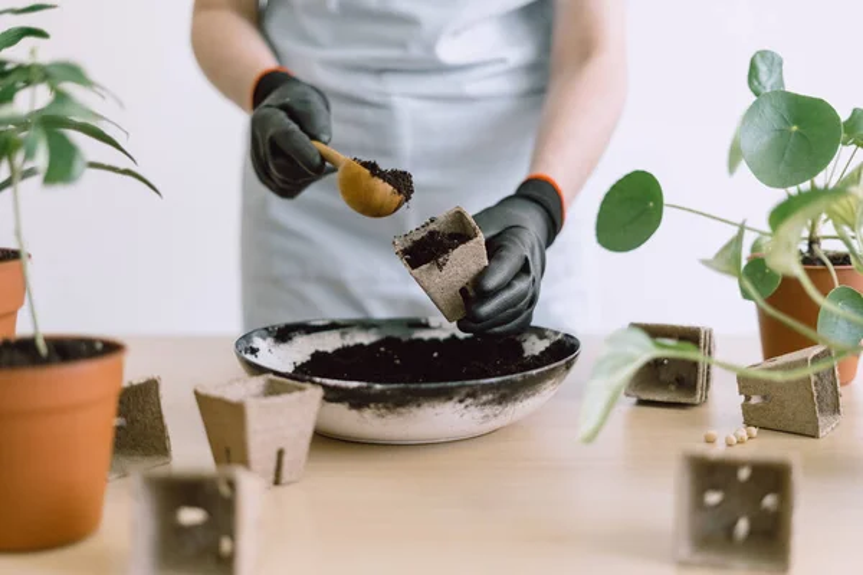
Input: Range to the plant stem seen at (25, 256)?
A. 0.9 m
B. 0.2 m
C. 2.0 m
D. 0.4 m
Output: A. 0.9 m
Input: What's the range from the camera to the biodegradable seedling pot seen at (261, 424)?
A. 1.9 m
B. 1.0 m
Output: B. 1.0 m
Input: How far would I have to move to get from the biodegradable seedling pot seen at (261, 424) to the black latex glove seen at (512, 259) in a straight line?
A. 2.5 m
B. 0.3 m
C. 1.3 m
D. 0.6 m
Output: B. 0.3 m
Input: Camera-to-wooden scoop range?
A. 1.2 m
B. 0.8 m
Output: A. 1.2 m
